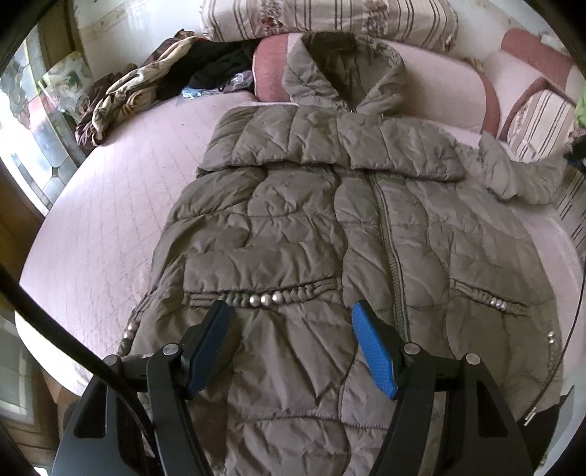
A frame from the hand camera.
The distance from the camera to the pink bed at pixel (109, 204) is 0.308 meters.
Measured from the camera, the closer of the chest at pixel (329, 146) and the olive quilted hooded coat at pixel (329, 227) is the olive quilted hooded coat.
The z-distance from the camera to the surface at (167, 363) is 0.062 meters.
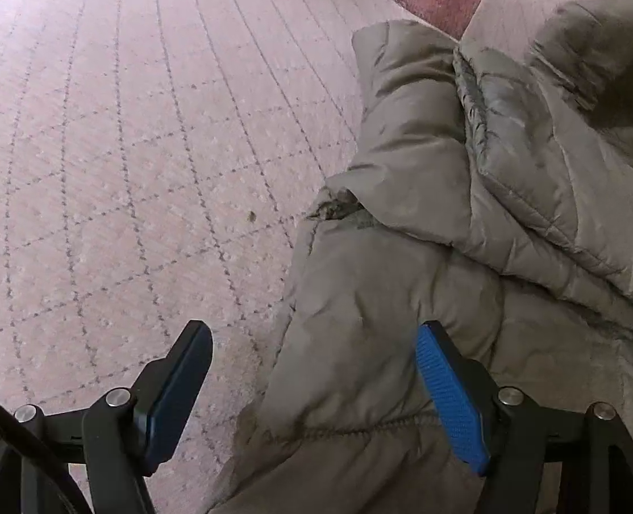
The distance from the camera to the pink quilted bed cover at pixel (90, 149) is 0.149 meters.
Measured from the camera, the closer of the surface at (273, 193) and the surface at (111, 318) is the surface at (111, 318).
The z-distance from the camera to the grey-olive padded jacket at pixel (458, 264) is 0.151 meters.
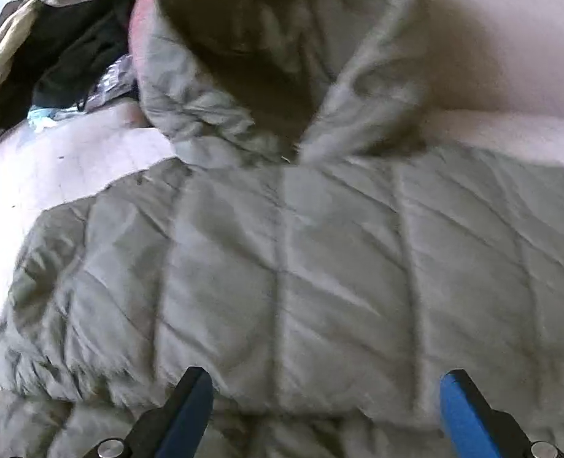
The distance from the camera to the pink bolster at pixel (547, 32) is 0.327 meters.
Measured from the camera, the closer of the surface at (480, 95) and the surface at (54, 398) is the surface at (54, 398).
The z-distance from the camera to the olive-grey quilted hooded jacket at pixel (332, 279) is 0.198 meters.
